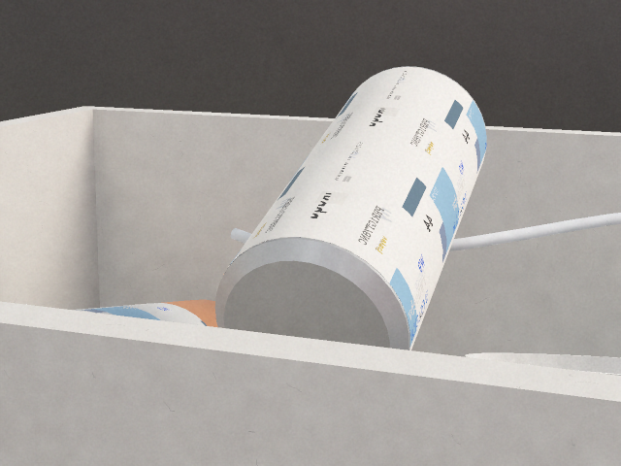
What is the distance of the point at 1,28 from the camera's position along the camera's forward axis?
2.941 feet

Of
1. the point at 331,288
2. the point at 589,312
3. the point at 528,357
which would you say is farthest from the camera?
the point at 589,312

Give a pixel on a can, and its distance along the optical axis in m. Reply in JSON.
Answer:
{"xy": [363, 218], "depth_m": 0.276}

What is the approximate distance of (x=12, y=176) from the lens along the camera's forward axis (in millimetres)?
436

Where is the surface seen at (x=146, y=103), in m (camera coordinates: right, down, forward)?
(-0.147, -0.116, 0.947)

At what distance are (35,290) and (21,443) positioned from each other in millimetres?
287

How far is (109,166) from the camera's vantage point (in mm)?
495

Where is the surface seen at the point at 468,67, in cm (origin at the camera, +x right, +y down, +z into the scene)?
(15.4, -16.2, 103.4)

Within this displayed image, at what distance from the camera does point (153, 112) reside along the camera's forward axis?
0.48 meters

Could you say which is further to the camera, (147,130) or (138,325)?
(147,130)

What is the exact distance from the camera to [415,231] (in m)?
0.29

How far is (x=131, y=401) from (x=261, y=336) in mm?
24

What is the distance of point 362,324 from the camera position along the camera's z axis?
0.871ft

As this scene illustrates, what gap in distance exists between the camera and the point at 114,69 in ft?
3.06

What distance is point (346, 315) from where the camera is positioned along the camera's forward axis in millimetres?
266

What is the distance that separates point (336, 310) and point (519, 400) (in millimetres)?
118

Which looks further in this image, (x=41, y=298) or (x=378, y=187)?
(x=41, y=298)
